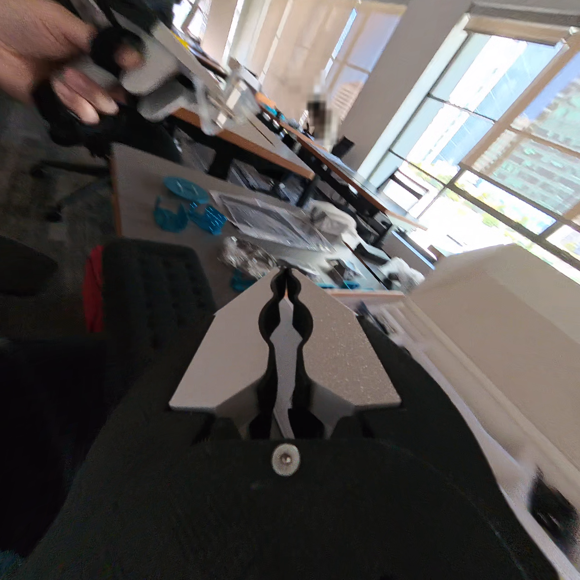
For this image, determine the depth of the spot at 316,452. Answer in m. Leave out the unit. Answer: 0.05
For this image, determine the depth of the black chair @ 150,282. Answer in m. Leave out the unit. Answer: 0.24
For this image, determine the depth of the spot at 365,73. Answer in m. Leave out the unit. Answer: 4.03
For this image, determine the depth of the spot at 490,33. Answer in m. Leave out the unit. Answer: 2.82
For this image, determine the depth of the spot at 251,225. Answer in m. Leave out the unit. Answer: 0.50
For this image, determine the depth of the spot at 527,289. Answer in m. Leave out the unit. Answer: 0.51
